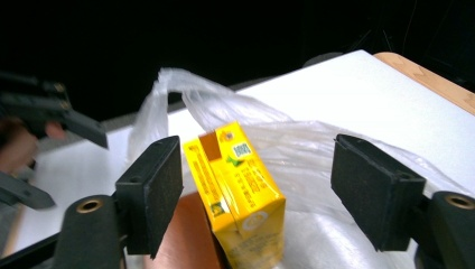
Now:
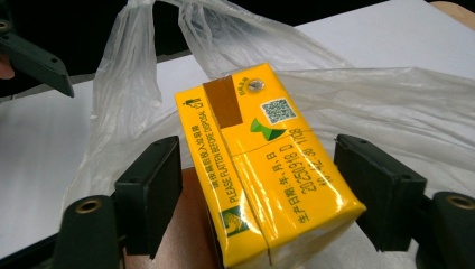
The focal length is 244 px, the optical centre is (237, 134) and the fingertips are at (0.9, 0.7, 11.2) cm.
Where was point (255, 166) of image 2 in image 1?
[228, 181]
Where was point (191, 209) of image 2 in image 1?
[197, 224]
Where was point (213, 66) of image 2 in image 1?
[206, 122]
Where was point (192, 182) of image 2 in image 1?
[194, 202]
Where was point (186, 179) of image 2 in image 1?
[191, 201]
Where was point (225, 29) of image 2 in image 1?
[211, 100]
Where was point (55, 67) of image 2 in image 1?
[100, 130]
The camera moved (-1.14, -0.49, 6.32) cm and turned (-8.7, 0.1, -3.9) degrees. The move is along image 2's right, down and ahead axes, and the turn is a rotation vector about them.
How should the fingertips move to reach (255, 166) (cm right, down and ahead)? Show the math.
In image 1: (228, 181)
Lens distortion: small
Corrected for the turn = (228, 181) rotated by (8.7, -0.1, 3.9) degrees = (226, 143)
Shift in x = 226 - 255 = -29 px
Pixels from centre = 226 - 237 = -11 px
Depth = (focal length * move right - pixels from centre * move ahead) / shift = (244 * (-1.14) - (-11) * 6.32) / (-29) = (-278.16 - (-69.52)) / (-29) = -208.64 / (-29) = 7.2 cm
Right of the camera = (x - centre x) * depth / focal length = (255 - 237) * 7.2 / 244 = 0.5 cm
Down from the camera = (y - centre y) * depth / focal length = (166 - 134) * 7.2 / 244 = 0.9 cm
Offset = (right, down, depth) - fingertips = (0.5, 0.9, 7.2) - (0.9, 0.7, 11.2) = (-0.4, 0.2, -4.0) cm
Between the fingers? maybe
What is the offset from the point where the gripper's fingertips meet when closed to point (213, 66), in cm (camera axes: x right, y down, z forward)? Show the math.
In image 1: (206, 122)
Lens distortion: small
Corrected for the turn = (206, 122) rotated by (8.7, -0.1, 3.9) degrees = (207, 82)
Shift in y = 82 - 66 = 16 px
Pixels from centre = 82 - 134 = -52 px
Depth = (focal length * move down - pixels from centre * move ahead) / shift = (244 * (-0.49) - (-52) * 6.32) / 16 = (-119.56 - (-328.64)) / 16 = 209.08 / 16 = 13.1 cm
Right of the camera = (x - centre x) * depth / focal length = (213 - 237) * 13.1 / 244 = -1.3 cm
Down from the camera = (y - centre y) * depth / focal length = (66 - 134) * 13.1 / 244 = -3.7 cm
Offset = (right, down, depth) - fingertips = (-1.3, -3.7, 13.1) - (0.9, 0.7, 11.2) = (-2.2, -4.4, 1.9) cm
Between the fingers? no
